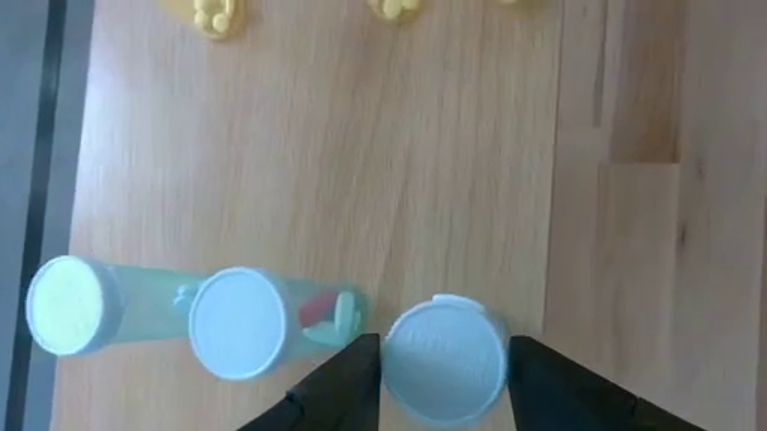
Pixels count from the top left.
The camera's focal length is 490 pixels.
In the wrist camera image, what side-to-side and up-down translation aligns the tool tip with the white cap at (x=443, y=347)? left 3 mm, then up 9 mm
